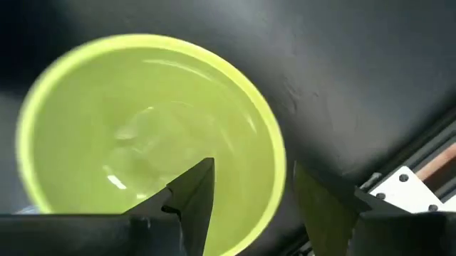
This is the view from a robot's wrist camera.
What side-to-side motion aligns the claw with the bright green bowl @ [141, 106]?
left: 9.4cm
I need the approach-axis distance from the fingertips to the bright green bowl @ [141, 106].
approx. 11.8cm
